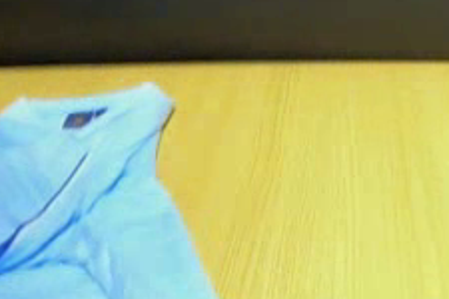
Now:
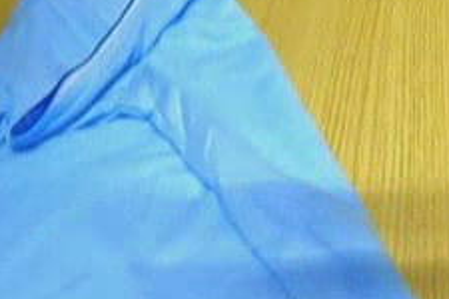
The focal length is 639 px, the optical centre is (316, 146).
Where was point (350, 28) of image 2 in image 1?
[245, 205]
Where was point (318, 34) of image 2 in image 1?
[220, 209]
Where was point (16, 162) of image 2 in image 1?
out of view
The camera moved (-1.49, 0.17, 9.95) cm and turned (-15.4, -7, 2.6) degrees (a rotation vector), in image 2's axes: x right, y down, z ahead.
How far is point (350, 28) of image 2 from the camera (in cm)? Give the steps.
Same point in image 1: (245, 205)
Lens distortion: too large to triangulate
Depth ~ 36.3 cm
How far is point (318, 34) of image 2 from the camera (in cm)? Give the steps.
Same point in image 1: (220, 209)
Lens distortion: too large to triangulate
Depth ~ 36.3 cm
